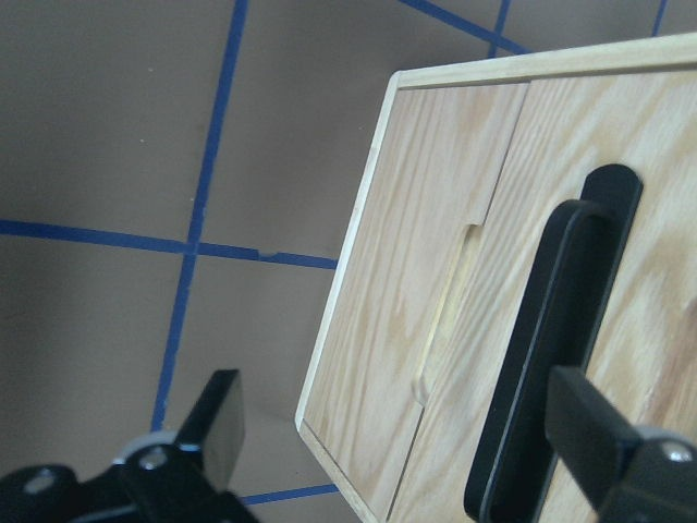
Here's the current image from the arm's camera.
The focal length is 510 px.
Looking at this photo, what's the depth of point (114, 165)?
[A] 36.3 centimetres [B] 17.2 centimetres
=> [A]
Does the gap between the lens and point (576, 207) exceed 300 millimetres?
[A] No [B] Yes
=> [A]
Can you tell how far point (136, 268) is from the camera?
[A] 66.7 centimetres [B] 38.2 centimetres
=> [B]
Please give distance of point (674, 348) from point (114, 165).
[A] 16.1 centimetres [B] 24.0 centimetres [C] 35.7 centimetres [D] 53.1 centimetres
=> [C]
